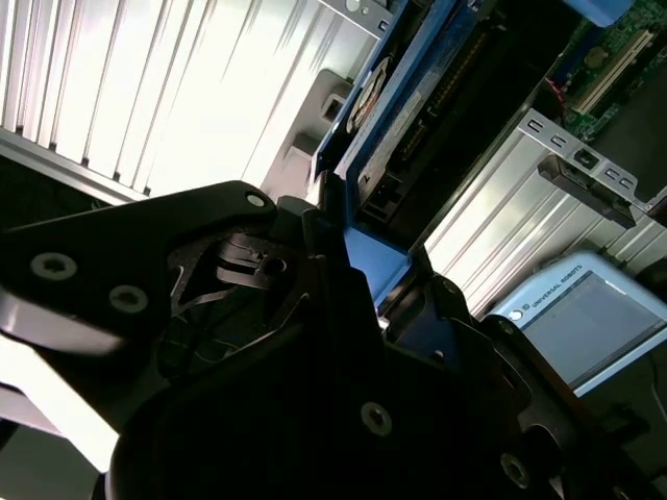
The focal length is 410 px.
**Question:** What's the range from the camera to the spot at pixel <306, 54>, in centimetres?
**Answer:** Roughly 43.0 centimetres

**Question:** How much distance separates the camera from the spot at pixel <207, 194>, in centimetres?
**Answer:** Roughly 10.2 centimetres

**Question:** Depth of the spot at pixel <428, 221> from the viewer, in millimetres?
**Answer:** Roughly 136 millimetres

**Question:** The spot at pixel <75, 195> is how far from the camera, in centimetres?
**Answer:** Roughly 141.8 centimetres

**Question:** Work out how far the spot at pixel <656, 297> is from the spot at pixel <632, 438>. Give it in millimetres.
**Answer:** Roughly 1973 millimetres

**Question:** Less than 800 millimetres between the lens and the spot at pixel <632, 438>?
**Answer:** Nope

